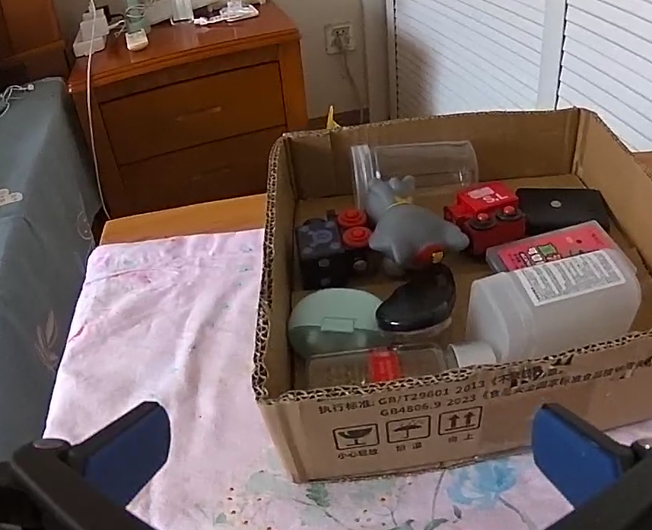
3D dist point (x=649, y=120) to point (x=285, y=426) ... 63.0 centimetres.
point-to-point distance point (x=251, y=49)–point (x=138, y=190) ... 39.1 centimetres.
point (x=649, y=120) depth ... 62.5 centimetres.
distance camera to point (x=12, y=225) ... 68.8 centimetres.
estimated depth of point (x=503, y=423) ... 25.6 centimetres.
range point (x=503, y=423) to point (x=120, y=344) ... 25.5 centimetres.
